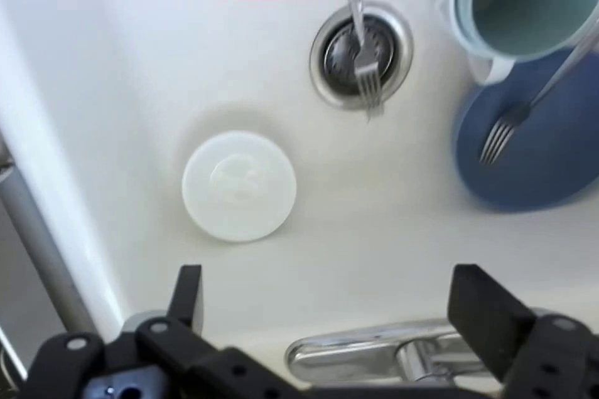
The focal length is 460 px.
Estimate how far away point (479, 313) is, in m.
0.142
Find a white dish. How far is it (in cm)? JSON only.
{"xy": [239, 186], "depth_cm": 56.9}
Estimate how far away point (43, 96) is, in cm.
36.1
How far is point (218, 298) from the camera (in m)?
0.624
